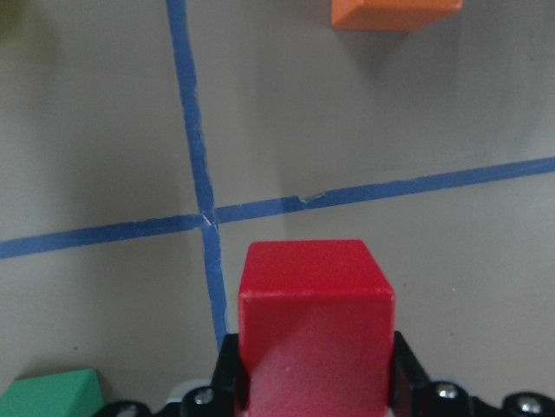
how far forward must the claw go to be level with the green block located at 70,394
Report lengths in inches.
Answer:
~1.6 in
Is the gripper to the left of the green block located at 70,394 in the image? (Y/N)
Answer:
N
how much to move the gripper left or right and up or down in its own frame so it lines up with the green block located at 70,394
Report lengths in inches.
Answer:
left 4.7 in, down 1.6 in
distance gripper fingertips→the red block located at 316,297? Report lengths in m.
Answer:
~0.037 m
